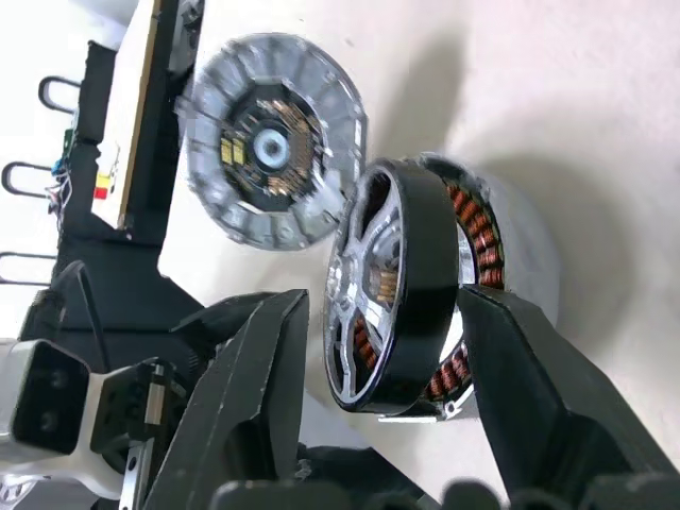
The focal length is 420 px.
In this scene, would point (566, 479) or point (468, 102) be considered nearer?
point (566, 479)

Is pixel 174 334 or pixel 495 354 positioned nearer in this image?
pixel 495 354

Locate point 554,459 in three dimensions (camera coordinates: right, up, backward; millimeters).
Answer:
(32, -30, -62)

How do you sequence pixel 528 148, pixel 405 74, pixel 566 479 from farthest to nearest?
pixel 405 74
pixel 528 148
pixel 566 479

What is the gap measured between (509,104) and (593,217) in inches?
2.29

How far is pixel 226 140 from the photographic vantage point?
7.61 inches

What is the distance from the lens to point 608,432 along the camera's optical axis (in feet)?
0.183

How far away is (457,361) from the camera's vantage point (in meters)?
0.135

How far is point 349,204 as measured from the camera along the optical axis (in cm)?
16.6

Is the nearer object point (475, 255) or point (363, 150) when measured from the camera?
point (475, 255)

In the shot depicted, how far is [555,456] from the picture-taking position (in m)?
0.062

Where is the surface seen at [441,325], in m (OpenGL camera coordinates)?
(0.026, -0.017, -0.106)

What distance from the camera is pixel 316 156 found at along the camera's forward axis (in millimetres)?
183

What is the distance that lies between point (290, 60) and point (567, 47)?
0.105 metres

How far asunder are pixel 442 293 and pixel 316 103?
0.112 m

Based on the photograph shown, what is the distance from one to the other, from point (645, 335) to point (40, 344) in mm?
216

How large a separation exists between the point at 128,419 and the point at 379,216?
0.470 ft

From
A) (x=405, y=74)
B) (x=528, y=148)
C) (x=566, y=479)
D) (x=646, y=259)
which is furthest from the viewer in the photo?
(x=405, y=74)

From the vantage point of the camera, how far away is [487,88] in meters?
0.175

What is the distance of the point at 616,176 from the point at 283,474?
0.129 m

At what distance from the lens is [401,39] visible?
0.742 feet

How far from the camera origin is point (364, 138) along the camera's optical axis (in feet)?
0.574

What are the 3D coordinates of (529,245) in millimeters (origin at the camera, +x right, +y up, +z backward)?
(61, 4, -134)
